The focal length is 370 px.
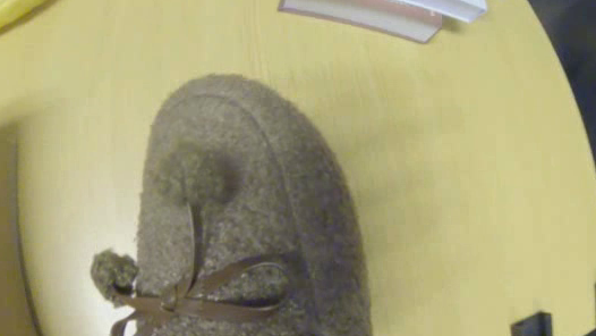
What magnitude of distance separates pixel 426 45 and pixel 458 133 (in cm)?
12.5

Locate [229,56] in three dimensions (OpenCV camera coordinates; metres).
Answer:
(-0.067, -0.122, 0.331)

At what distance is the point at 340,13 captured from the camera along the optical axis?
13.94 inches

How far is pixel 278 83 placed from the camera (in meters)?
0.332

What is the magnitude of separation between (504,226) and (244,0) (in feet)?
1.262

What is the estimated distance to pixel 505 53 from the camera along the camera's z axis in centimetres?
41.3

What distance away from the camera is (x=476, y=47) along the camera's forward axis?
0.404 metres

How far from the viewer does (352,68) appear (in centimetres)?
35.4

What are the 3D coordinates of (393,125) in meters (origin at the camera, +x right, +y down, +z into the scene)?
(0.087, -0.048, 0.342)

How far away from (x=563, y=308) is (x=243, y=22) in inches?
20.11

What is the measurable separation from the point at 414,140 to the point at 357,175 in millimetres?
73

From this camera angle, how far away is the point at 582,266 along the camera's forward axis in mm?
349

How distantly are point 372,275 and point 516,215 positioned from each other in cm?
18.4

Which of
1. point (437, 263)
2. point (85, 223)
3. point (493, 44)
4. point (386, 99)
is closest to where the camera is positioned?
point (85, 223)

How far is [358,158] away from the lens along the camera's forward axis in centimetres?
32.3

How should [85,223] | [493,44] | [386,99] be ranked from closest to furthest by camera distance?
1. [85,223]
2. [386,99]
3. [493,44]

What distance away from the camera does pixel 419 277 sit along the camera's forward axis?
0.299 meters

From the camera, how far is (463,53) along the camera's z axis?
395 mm

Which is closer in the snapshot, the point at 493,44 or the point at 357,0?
the point at 357,0

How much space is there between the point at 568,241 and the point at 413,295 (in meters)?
0.233

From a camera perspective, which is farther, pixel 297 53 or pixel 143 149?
pixel 297 53

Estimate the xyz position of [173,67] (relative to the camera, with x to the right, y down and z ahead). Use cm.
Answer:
(-11.4, -11.0, 31.7)

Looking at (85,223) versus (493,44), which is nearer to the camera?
(85,223)
